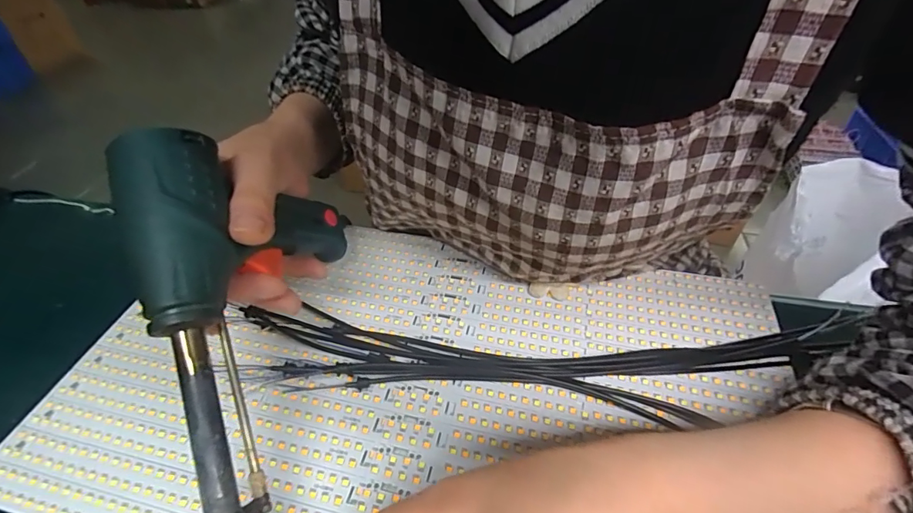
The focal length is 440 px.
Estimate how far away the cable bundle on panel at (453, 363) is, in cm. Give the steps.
Edge pixels: (240, 312), (863, 319)
True span ~ 37.0 cm
Span in pixels = sqrt((863 - 240)**2 + (319 - 312)**2) = 623 px
Distance = focal length * true span / span in pixels = 440 * 37.0 / 623 = 26.1 cm
